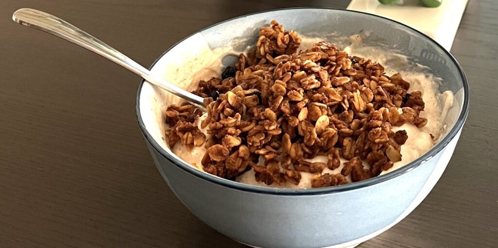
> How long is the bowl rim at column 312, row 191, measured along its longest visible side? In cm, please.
13.6
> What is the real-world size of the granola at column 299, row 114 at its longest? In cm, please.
13.4
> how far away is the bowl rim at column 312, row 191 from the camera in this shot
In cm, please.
29.3
